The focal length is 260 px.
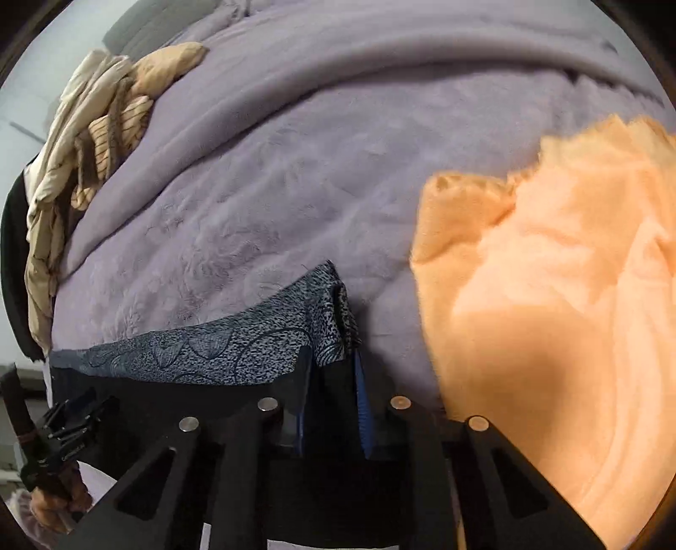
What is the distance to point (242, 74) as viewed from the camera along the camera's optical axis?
20.2 cm

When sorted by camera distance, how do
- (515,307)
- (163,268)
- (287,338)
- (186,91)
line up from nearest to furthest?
(515,307), (287,338), (163,268), (186,91)

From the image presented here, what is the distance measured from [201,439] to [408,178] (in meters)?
0.15

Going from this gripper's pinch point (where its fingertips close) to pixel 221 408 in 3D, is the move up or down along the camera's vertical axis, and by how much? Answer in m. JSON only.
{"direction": "down", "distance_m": 0.032}

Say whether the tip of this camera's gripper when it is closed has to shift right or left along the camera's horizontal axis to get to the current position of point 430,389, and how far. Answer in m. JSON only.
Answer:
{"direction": "right", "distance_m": 0.045}

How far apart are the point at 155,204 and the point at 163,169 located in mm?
38

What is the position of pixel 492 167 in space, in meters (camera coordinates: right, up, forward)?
(0.090, 0.068, 0.115)

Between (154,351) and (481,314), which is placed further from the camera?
(154,351)

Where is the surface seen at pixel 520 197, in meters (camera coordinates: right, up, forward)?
(0.100, 0.048, 0.106)

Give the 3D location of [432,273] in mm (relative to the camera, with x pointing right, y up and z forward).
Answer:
(43, 6, 107)

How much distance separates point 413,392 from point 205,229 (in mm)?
180

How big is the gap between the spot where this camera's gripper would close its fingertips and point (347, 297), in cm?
3.3

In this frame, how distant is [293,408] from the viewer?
0.08 meters

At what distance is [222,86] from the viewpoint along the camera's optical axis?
21.1 cm

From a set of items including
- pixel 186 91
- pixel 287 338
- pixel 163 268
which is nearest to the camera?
pixel 287 338

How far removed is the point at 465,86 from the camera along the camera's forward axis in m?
0.13

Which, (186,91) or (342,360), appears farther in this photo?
(186,91)

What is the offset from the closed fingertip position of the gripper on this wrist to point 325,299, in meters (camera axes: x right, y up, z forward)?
(-0.005, 0.031, -0.009)

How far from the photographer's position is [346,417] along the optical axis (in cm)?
9.7

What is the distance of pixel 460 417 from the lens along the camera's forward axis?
3.75 inches

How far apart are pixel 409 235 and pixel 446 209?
27 mm

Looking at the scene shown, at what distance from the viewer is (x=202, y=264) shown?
182 millimetres

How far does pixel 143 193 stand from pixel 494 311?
33.4 cm

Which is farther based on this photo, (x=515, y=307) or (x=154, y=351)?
(x=154, y=351)

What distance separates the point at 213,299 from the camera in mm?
175

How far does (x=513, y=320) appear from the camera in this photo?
0.296ft

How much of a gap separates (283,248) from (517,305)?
12.9cm
